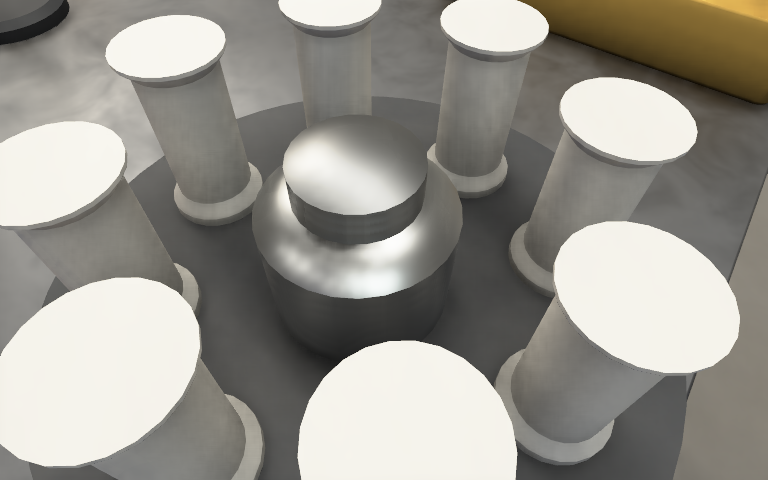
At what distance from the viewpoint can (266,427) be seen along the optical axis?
0.644 ft

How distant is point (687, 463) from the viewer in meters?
0.894

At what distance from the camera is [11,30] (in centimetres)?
40.9

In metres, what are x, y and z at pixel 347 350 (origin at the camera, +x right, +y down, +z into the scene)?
(-0.015, 0.046, 0.204)

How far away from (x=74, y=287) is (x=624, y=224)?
19.1 centimetres

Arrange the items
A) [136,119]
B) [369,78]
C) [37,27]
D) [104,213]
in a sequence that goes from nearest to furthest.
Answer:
[104,213]
[369,78]
[136,119]
[37,27]

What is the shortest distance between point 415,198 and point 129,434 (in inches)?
4.22

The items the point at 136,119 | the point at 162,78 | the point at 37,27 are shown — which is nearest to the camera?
the point at 162,78

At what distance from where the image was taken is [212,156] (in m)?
0.232

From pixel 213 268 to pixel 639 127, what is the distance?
0.646 feet

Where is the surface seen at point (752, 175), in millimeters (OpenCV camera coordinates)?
(248, -43, 329)

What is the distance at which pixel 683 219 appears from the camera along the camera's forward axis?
30.4cm

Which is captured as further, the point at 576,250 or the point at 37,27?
the point at 37,27

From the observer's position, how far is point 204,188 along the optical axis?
0.803 ft

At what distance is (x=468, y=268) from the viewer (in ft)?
0.805

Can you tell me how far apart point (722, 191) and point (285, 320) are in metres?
0.293

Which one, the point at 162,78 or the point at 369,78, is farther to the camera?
the point at 369,78

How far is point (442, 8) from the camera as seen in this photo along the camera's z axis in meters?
0.462

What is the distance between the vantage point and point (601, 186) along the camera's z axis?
0.599 feet

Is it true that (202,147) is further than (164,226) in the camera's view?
No

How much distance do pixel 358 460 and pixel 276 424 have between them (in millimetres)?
103

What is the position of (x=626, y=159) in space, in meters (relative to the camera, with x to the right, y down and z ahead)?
(0.082, -0.027, 0.165)

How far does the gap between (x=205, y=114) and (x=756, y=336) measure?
1246mm
